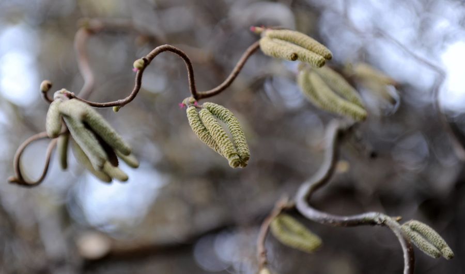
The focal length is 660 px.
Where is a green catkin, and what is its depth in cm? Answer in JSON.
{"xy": [96, 124], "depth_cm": 21.4}
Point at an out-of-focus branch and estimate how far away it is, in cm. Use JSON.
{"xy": [266, 229], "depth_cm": 28.4}
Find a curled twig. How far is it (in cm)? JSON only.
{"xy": [18, 158], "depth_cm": 26.1}
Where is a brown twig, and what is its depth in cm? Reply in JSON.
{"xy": [190, 76], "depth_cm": 22.6}
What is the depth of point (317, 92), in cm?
27.4
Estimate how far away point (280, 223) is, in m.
0.285
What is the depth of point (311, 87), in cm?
27.5
